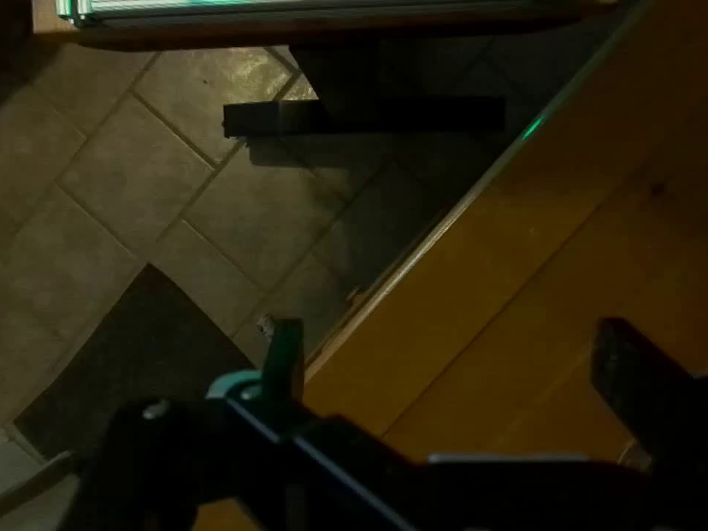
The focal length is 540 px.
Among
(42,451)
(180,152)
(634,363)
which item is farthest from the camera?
(42,451)

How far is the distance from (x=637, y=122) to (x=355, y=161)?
2.775 ft

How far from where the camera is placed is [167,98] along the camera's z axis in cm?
127.0

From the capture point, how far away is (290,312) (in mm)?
1287

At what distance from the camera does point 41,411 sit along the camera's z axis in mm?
1365

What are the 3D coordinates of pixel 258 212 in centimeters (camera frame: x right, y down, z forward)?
(-22.6, -12.6, 127.6)

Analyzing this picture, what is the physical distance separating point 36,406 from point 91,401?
0.151 meters

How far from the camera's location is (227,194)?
50.31 inches

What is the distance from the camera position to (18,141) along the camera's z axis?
4.299ft

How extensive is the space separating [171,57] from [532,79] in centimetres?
82.0

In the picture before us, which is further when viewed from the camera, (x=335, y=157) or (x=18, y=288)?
(x=18, y=288)

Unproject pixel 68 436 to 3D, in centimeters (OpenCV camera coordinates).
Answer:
(-72.3, 43.3, 136.1)

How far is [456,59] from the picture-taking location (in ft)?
3.915

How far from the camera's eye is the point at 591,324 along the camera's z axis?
456 mm

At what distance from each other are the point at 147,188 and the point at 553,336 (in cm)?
109.3

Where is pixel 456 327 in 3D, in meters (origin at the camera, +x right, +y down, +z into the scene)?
(0.088, 0.053, 0.467)

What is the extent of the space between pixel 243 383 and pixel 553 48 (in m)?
1.250

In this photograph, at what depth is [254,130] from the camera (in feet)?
3.865

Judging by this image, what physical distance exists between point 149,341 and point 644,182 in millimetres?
1174

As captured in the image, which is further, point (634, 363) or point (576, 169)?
point (576, 169)

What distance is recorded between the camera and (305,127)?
1161 millimetres

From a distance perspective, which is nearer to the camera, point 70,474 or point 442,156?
point 442,156

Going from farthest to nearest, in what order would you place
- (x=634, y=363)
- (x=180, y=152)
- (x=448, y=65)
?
1. (x=180, y=152)
2. (x=448, y=65)
3. (x=634, y=363)
